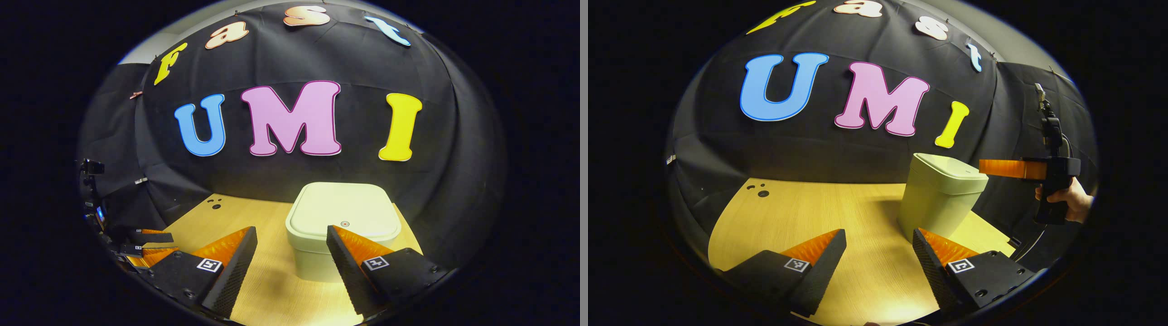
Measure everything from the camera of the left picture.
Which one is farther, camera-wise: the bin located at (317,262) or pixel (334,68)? Pixel (334,68).
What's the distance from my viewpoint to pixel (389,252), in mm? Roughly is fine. 64 mm.
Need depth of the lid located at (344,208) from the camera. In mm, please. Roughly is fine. 244 mm.
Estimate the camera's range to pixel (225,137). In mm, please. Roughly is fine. 544 mm.
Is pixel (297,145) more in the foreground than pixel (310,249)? Nope.
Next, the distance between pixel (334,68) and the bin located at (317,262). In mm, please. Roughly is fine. 592 mm.
